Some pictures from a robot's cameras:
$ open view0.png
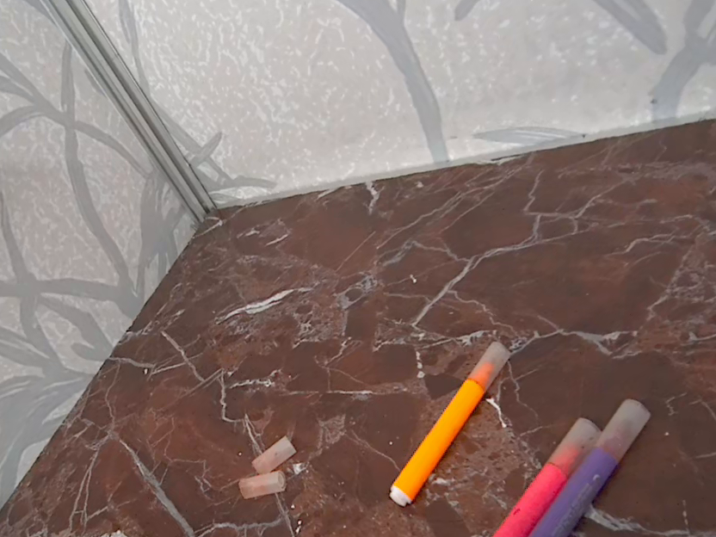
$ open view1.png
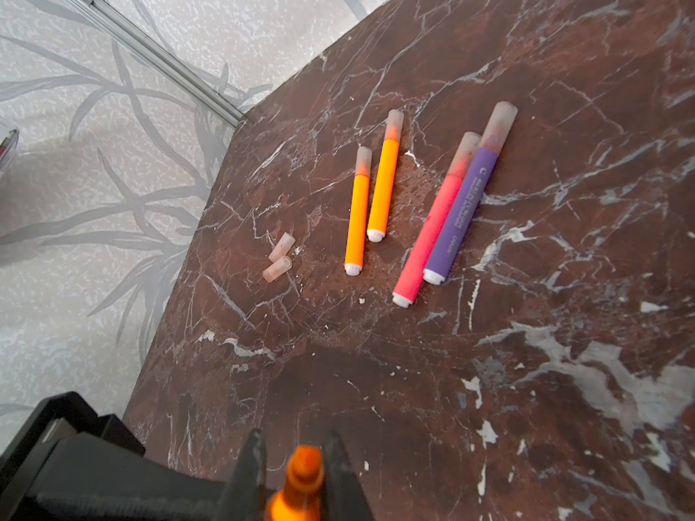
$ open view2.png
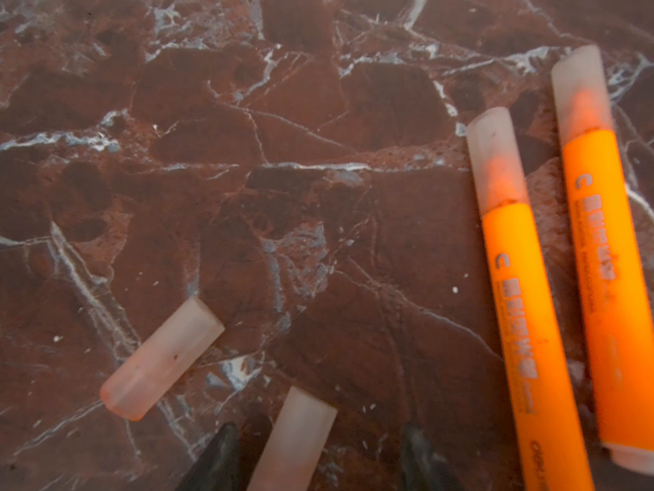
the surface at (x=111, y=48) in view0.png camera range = 79 centimetres.
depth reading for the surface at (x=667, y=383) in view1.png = 18 centimetres.
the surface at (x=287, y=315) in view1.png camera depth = 36 centimetres.
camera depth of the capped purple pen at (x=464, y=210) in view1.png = 26 centimetres.
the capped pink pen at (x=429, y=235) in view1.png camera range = 27 centimetres.
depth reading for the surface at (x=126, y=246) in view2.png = 12 centimetres.
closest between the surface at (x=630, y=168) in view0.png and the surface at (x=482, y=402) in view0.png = The surface at (x=482, y=402) in view0.png.
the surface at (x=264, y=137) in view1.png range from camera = 61 centimetres.
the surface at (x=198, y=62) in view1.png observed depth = 69 centimetres.
